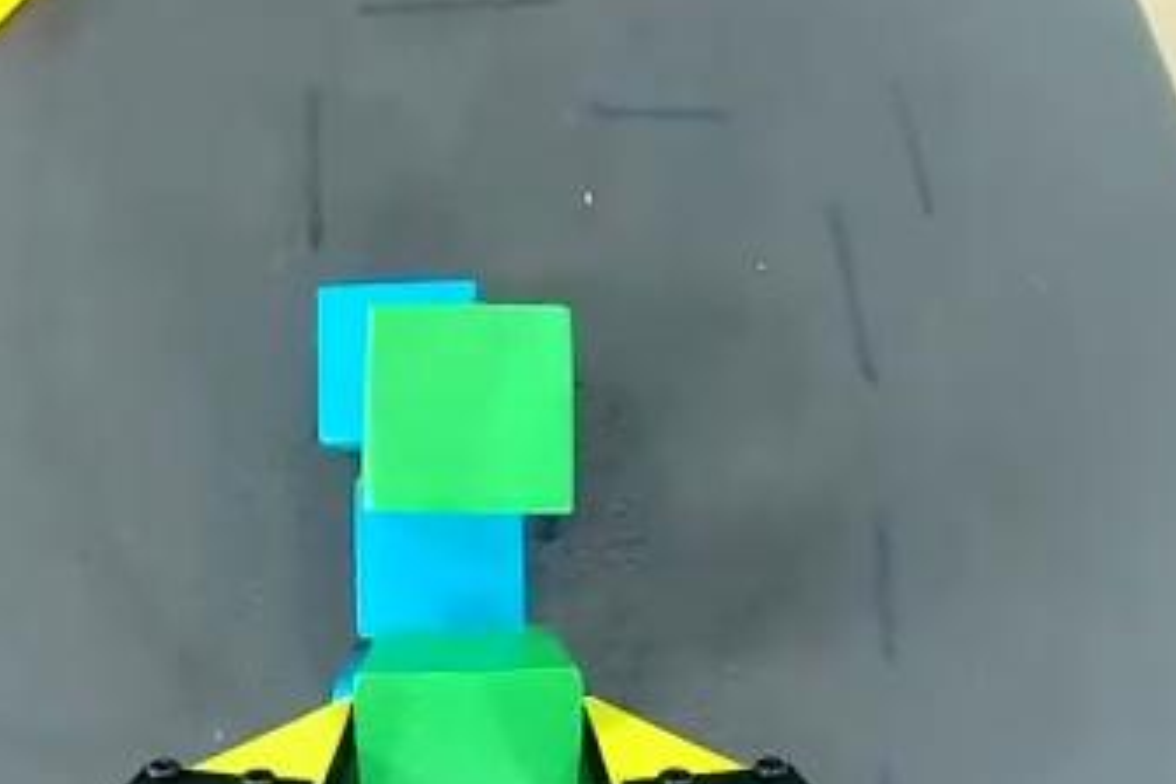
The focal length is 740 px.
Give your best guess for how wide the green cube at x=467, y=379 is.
2.9 centimetres
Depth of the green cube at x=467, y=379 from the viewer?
10.3 centimetres
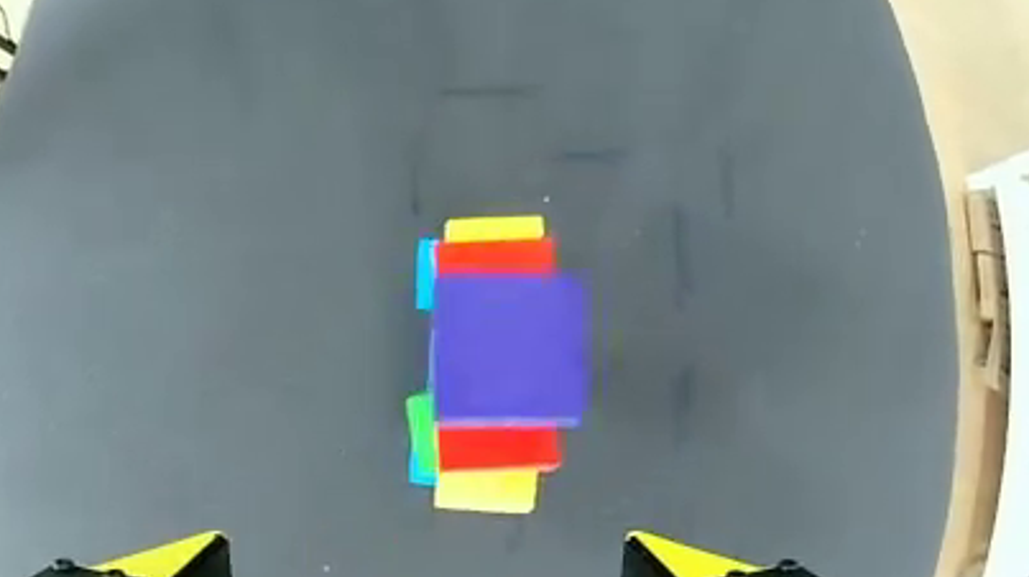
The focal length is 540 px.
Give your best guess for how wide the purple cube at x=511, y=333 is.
3.8 centimetres
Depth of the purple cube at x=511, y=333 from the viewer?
13.3 centimetres
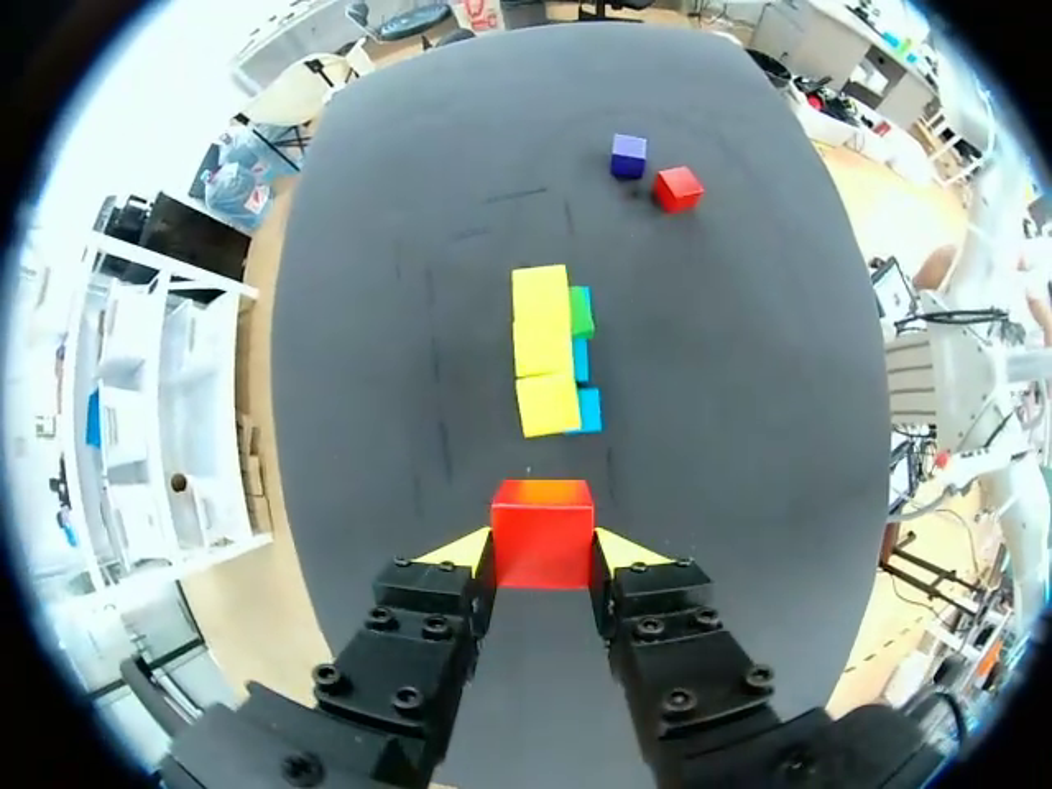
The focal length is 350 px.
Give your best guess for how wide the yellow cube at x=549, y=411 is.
3.0 centimetres
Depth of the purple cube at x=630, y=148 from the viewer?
23.9 centimetres
